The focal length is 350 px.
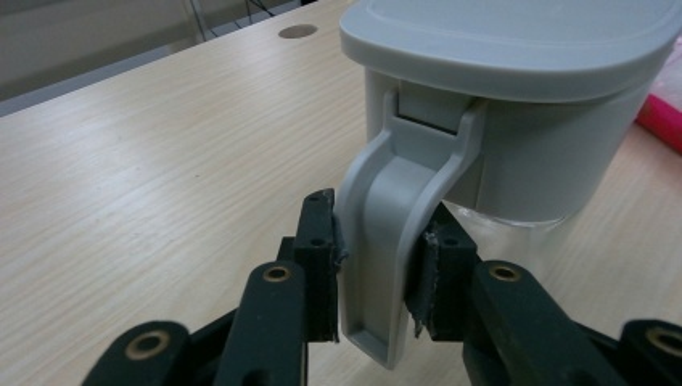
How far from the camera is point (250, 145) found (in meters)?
0.256

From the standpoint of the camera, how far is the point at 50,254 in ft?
0.634

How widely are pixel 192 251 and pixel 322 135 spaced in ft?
0.397

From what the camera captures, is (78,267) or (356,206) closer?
(356,206)

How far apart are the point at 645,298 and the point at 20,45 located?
66.70 inches

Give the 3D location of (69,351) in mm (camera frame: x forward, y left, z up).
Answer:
(151, 118, -69)

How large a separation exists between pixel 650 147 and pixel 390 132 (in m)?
0.225

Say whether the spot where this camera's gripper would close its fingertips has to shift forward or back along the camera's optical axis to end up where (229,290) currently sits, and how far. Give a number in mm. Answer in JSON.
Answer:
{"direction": "forward", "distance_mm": 53}

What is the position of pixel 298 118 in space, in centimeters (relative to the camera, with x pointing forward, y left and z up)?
(27.8, 3.4, 6.0)

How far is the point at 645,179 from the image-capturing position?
195mm

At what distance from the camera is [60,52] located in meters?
1.264

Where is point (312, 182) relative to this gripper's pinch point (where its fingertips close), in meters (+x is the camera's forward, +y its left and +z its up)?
(0.104, 0.027, 0.014)

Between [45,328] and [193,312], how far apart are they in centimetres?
6.9

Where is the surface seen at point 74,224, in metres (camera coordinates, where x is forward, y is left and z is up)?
(0.210, 0.162, -0.019)

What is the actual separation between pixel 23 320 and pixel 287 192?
0.463 feet

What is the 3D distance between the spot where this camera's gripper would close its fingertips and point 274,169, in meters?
0.132

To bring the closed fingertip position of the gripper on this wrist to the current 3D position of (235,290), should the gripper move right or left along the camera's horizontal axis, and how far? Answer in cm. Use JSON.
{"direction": "left", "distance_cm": 6.0}

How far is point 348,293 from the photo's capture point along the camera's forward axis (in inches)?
3.45

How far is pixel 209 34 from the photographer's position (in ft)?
5.083

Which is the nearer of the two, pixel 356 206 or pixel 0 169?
pixel 356 206

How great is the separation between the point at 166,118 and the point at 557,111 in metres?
0.304

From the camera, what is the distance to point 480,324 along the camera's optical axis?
0.223 ft

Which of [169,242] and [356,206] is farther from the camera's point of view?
[169,242]

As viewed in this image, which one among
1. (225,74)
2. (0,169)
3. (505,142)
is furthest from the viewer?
(225,74)

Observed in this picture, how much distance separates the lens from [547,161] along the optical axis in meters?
0.072

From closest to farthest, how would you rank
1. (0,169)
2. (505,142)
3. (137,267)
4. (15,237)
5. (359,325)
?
(505,142) < (359,325) < (137,267) < (15,237) < (0,169)

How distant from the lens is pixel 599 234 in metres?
0.171
